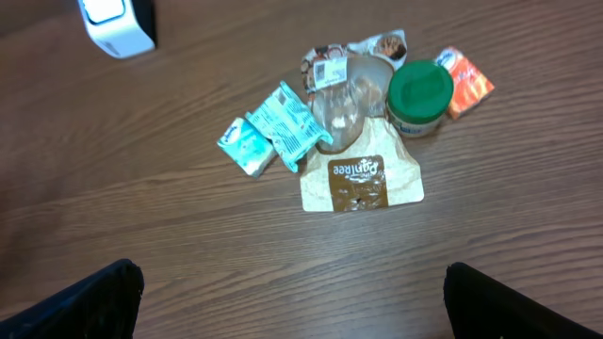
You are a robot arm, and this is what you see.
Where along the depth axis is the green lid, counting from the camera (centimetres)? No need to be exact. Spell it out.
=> thirty-two centimetres
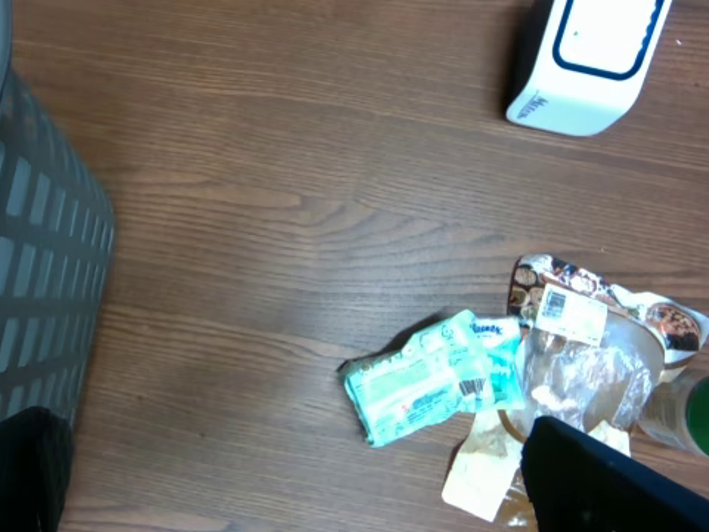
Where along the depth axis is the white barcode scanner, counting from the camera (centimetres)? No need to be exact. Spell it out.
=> thirty-seven centimetres
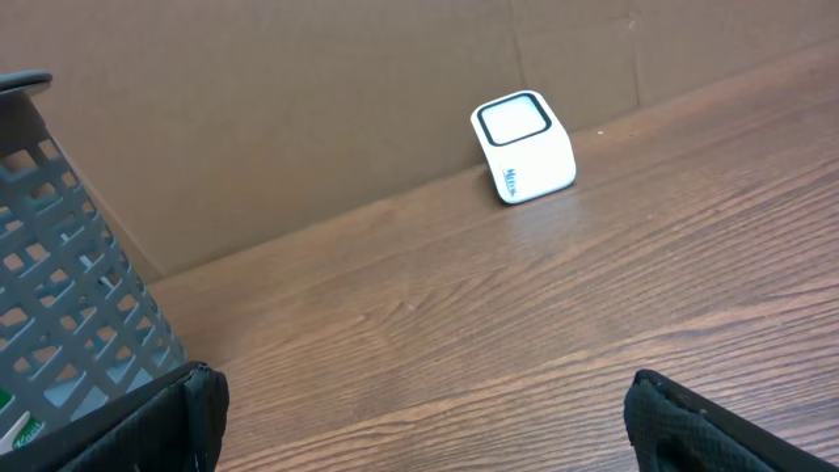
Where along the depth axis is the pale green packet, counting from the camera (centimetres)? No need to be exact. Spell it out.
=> twenty-two centimetres
